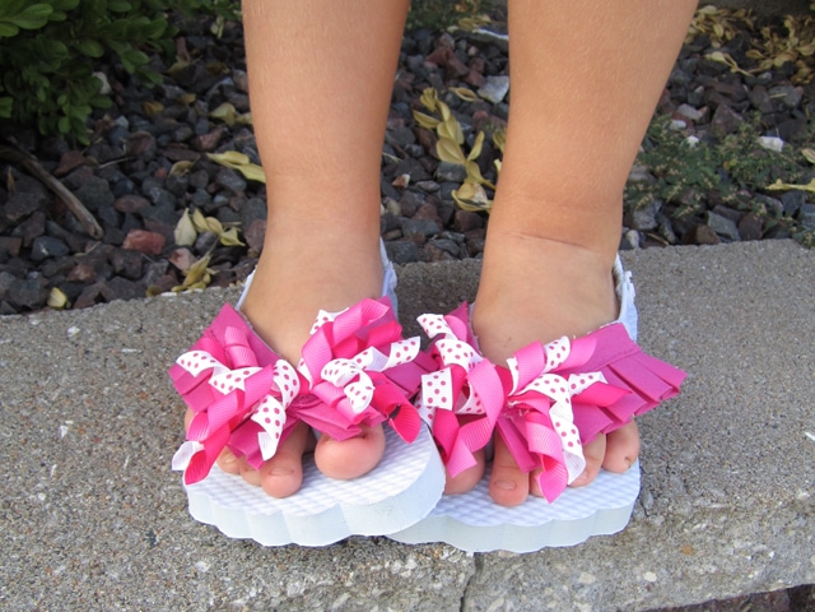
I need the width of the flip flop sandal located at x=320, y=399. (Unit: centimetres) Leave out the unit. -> 7.3
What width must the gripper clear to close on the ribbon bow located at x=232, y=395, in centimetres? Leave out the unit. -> 5.0
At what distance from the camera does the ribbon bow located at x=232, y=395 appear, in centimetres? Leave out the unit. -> 42.3
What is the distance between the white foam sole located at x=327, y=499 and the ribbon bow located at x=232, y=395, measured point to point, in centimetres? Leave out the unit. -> 4.4
